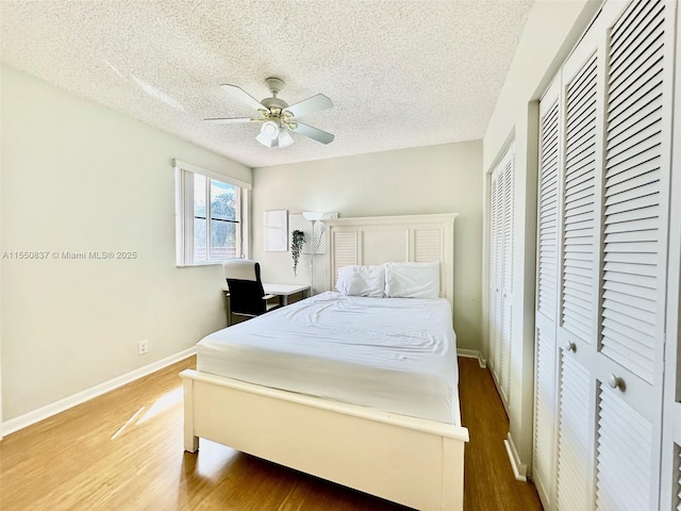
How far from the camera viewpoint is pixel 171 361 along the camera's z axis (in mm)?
3137

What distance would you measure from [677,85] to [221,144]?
3.72 m

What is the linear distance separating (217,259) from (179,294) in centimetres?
76

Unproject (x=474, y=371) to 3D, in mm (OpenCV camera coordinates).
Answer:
(1398, 1209, 2920)

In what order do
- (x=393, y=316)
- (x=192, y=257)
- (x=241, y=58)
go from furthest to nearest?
1. (x=192, y=257)
2. (x=393, y=316)
3. (x=241, y=58)

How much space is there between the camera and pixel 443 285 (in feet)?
10.8

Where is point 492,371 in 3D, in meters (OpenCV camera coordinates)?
(1.50, 1.14, 2.76)

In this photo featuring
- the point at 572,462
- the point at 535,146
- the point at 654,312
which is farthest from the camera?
the point at 535,146

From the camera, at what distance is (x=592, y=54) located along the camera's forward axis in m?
1.00

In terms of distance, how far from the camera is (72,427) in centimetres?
200

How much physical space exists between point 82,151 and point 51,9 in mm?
1160

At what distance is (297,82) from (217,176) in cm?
209

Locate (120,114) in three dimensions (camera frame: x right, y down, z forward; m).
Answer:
(-2.07, -1.33, 2.63)

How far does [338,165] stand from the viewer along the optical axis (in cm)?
391

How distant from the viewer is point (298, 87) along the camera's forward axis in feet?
7.24

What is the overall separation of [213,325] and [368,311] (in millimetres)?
2379

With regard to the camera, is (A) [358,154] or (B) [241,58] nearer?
(B) [241,58]

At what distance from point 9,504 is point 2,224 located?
1692mm

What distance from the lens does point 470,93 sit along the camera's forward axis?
2293mm

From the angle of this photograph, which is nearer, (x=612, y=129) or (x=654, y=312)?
(x=654, y=312)

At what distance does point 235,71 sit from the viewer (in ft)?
6.57

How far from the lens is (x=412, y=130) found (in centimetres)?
303

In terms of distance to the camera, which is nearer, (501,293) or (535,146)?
(535,146)
